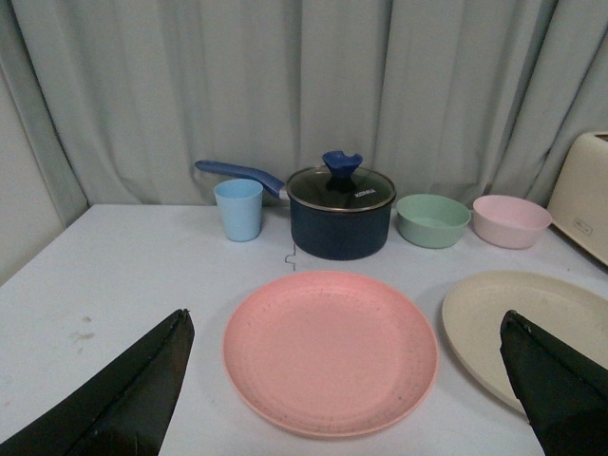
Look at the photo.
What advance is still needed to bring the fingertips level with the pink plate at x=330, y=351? 8.9 in
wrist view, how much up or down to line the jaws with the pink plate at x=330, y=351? Down: 10.2 in
